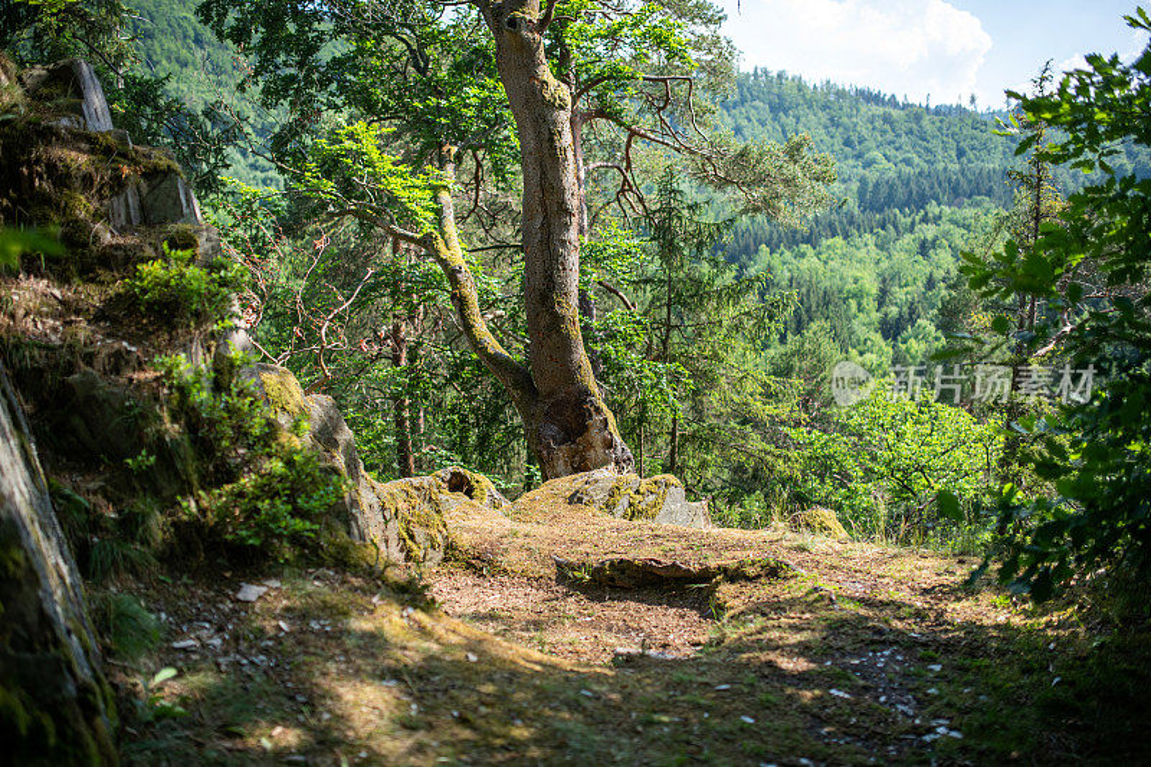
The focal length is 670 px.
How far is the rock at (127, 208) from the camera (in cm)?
365.6
